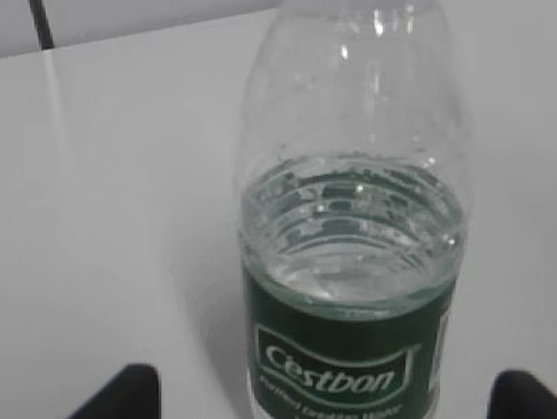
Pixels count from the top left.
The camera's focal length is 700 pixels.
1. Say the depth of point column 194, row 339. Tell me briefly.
Maybe 26.0 cm.
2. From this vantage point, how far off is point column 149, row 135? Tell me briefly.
Roughly 37.2 cm.
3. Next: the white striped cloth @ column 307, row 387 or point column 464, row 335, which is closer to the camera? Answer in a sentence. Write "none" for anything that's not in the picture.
none
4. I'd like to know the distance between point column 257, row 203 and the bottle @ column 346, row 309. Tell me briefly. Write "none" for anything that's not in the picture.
Just about 3.3 cm.
